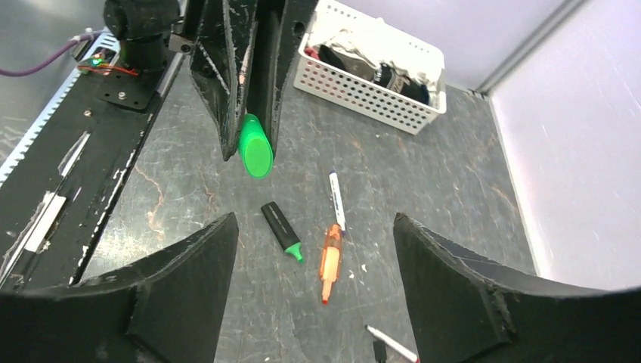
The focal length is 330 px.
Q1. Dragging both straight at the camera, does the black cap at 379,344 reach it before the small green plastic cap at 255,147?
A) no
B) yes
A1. A

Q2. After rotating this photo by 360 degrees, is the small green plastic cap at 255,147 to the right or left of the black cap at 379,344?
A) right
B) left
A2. B

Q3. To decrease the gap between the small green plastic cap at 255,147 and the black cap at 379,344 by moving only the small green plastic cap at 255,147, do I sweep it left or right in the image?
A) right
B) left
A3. A

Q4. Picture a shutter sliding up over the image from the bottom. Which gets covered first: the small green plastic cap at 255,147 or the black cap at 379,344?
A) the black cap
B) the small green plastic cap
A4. A

